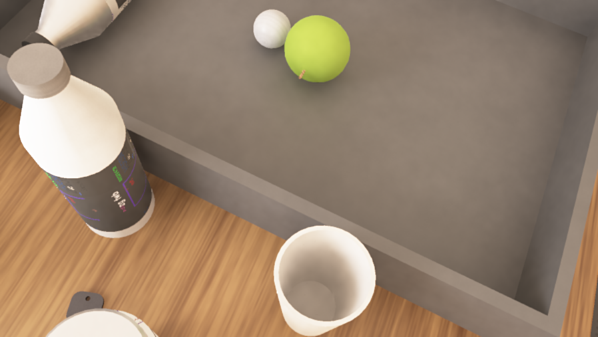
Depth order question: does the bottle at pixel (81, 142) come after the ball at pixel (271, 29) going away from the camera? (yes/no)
no
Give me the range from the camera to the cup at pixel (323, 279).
43.7 centimetres
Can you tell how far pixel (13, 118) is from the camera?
50.0 centimetres
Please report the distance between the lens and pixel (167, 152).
42.0 centimetres
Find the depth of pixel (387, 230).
47.4 centimetres
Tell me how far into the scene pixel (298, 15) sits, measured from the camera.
58.6 centimetres
